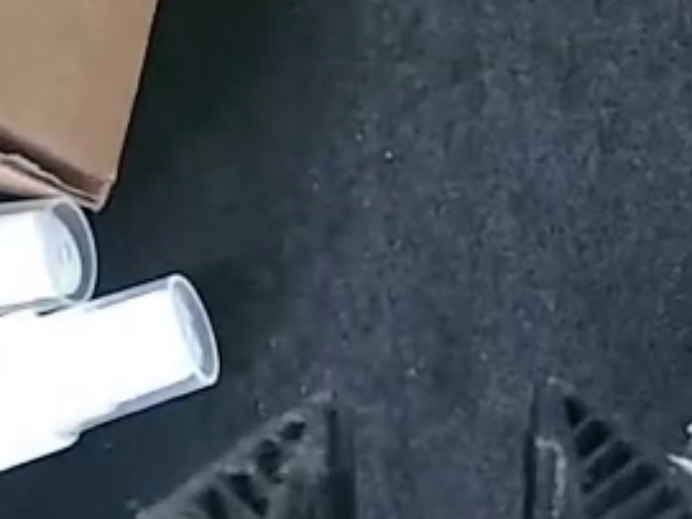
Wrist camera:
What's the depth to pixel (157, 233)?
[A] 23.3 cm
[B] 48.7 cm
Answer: A
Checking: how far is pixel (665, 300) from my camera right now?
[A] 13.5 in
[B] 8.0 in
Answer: B
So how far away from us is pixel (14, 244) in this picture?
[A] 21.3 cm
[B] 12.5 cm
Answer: A
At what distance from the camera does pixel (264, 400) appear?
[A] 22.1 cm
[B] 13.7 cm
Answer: A
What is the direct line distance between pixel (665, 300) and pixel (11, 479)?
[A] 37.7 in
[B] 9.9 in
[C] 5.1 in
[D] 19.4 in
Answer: C
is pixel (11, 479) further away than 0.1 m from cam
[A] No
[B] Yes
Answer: B
